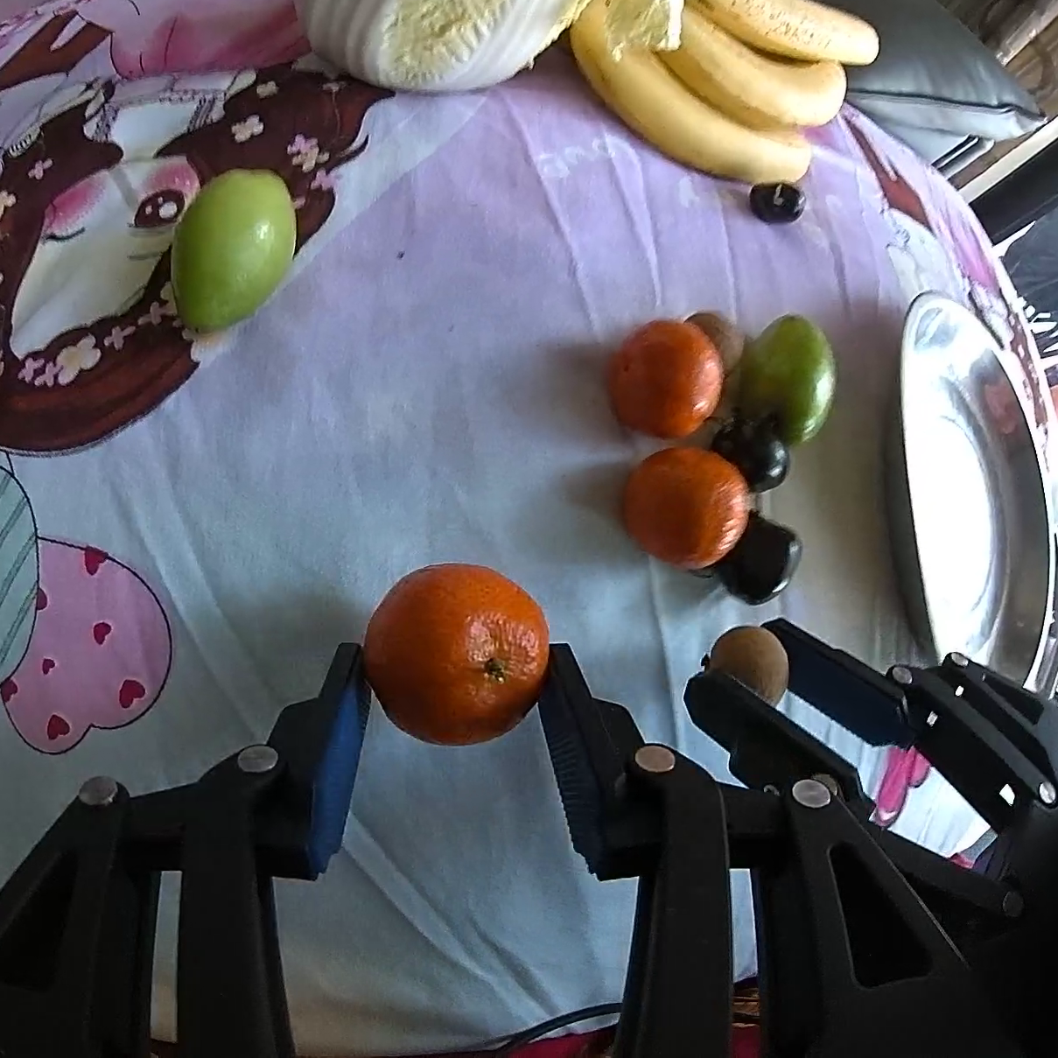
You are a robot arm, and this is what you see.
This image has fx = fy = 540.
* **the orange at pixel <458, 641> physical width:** 1.5 inches.
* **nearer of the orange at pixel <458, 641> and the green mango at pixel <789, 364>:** The orange.
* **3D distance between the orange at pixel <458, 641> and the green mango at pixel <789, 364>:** 5.7 inches.
